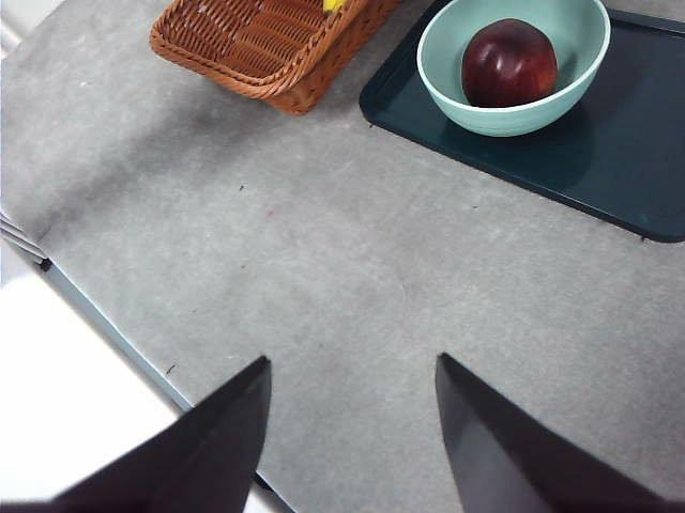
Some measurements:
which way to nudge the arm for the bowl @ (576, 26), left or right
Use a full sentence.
Aligning the TCP with the bowl @ (576, 26) requires a shift to the right.
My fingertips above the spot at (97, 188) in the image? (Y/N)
N.
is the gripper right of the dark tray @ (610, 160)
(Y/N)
N
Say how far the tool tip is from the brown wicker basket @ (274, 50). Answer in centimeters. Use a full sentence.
From the end effector fingertips to the brown wicker basket @ (274, 50) it is 41.9 centimeters.
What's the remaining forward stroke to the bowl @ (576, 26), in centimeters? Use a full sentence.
Along where the gripper points, the separation between its tips and the bowl @ (576, 26) is 25.5 centimeters.
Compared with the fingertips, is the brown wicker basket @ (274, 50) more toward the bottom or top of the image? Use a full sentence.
The brown wicker basket @ (274, 50) is closer to the top edge than the fingertips.
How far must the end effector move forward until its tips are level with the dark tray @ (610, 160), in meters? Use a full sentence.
The axial distance from the jaws to the dark tray @ (610, 160) is 0.214 meters.
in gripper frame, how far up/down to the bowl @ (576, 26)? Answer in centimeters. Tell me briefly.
It's 9.8 centimeters up in the gripper's frame.
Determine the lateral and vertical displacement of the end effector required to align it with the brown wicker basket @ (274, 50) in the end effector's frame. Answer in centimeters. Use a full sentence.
It's 7.4 centimeters to the left and 8.7 centimeters up in the gripper's frame.
